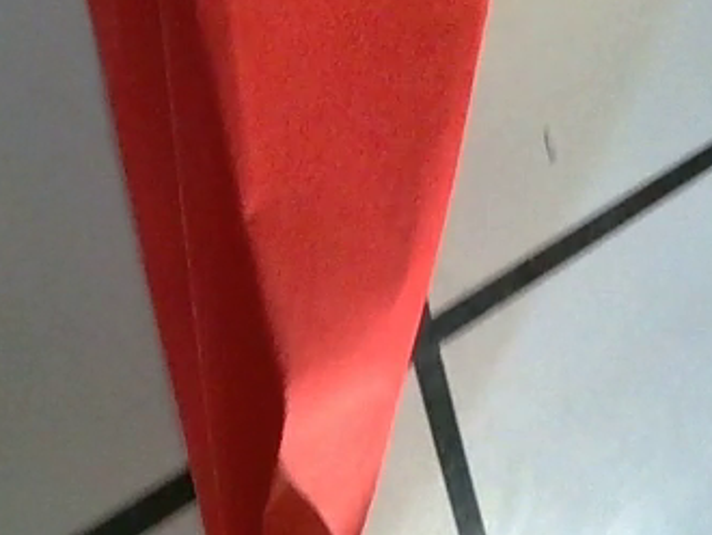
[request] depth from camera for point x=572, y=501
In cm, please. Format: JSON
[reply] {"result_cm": 11.7}
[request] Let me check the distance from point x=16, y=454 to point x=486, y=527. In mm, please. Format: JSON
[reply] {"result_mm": 61}
